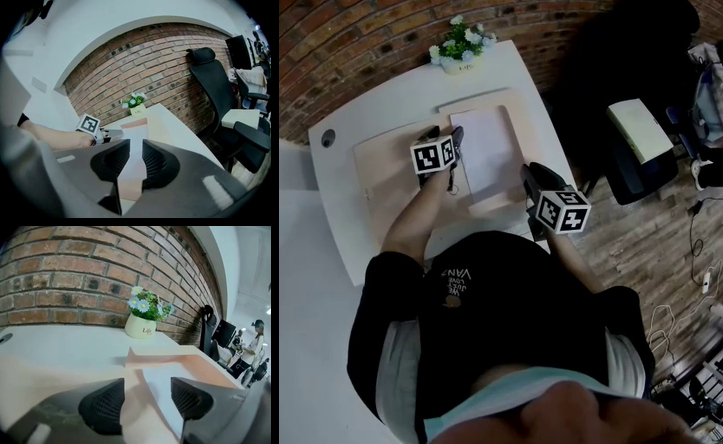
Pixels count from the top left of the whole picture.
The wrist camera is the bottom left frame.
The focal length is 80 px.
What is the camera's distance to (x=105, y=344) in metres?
0.21

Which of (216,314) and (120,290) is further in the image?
(216,314)

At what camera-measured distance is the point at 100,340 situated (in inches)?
8.56

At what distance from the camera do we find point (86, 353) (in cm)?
15.8

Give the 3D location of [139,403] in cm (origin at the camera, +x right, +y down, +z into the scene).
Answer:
(0.3, 10.2, 8.9)

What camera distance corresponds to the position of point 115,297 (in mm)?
272

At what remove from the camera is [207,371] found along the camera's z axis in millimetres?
128

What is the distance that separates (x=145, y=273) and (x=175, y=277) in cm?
17.9

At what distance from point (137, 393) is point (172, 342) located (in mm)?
302

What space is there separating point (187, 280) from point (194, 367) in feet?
1.62

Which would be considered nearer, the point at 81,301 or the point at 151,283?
the point at 81,301

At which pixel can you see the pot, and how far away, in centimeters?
(141,326), 26.2 centimeters

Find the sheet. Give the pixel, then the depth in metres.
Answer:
(160,393), 0.109 metres

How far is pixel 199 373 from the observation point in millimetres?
145

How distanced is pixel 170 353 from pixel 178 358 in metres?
0.08

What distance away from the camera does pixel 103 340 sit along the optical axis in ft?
0.73

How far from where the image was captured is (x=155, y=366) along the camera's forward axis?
0.17 m

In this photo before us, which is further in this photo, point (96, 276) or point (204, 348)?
point (204, 348)

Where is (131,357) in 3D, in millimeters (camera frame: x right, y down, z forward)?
(-7, 40, 135)
